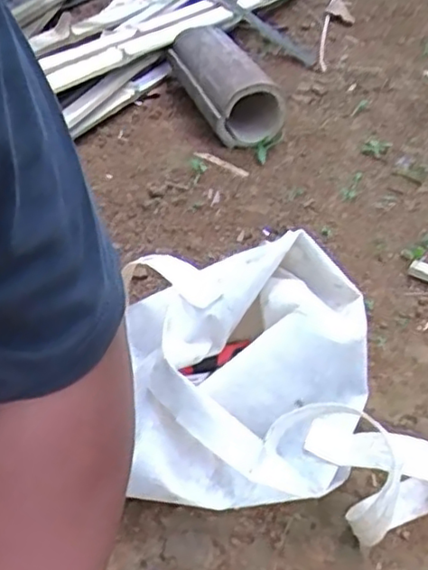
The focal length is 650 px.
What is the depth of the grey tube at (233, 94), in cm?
103.0
